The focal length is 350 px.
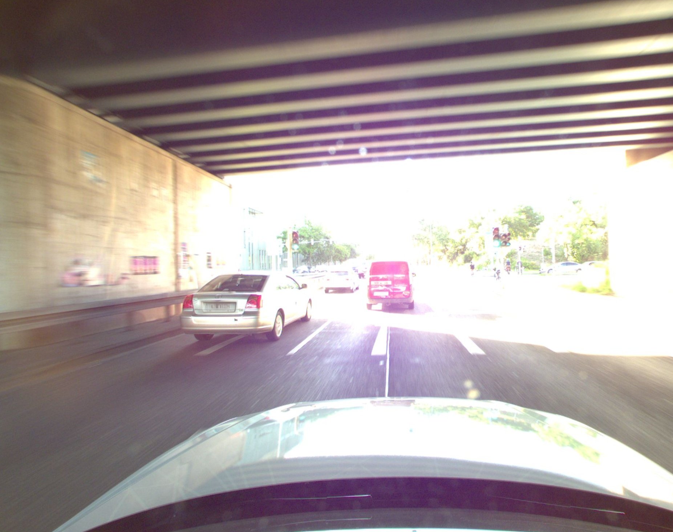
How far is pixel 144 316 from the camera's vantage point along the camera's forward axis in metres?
9.94

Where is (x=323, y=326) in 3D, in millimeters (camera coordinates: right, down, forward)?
(-228, 1546, 9218)

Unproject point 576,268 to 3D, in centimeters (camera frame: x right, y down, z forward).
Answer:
(2583, 31, 3416)

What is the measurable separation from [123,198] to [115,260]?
1503mm

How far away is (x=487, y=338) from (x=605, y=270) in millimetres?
12488

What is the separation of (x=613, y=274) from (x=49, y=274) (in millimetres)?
16428

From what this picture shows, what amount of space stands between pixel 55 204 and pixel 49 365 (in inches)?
131

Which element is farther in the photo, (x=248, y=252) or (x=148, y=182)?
(x=248, y=252)

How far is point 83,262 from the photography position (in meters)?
8.17

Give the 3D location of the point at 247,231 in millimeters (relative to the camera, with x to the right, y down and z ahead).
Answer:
(-15007, -6057, 66030)

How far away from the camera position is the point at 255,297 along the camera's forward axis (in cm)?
689

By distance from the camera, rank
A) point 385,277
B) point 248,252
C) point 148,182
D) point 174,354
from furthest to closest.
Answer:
point 248,252 > point 385,277 > point 148,182 > point 174,354

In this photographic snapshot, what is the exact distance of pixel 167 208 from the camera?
11.0 metres

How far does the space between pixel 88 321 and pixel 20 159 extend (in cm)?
322

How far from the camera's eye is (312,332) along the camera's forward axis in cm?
838

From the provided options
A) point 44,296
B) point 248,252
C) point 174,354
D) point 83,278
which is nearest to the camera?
point 174,354

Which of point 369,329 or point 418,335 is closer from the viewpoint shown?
point 418,335

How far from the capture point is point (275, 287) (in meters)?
8.53

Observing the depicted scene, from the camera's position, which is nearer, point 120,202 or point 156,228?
point 120,202

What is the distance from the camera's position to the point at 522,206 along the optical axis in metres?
71.7

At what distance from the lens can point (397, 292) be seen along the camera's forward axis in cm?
1176

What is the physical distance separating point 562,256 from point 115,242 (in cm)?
6170

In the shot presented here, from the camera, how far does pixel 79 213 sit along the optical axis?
26.8 feet
